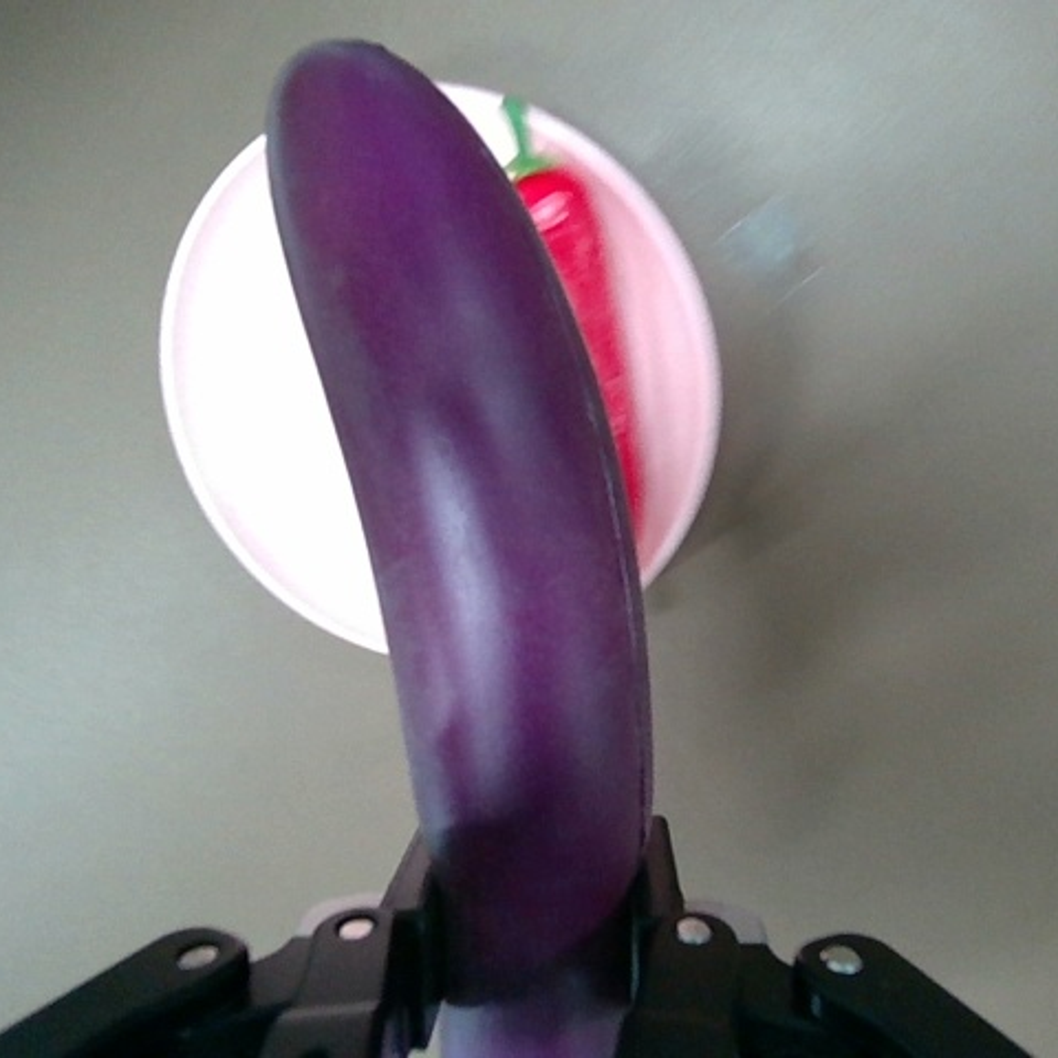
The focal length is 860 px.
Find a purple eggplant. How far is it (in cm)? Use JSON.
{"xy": [437, 314], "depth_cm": 10.0}
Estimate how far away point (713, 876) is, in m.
0.362
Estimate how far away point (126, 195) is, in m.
0.314
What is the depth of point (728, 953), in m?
0.113
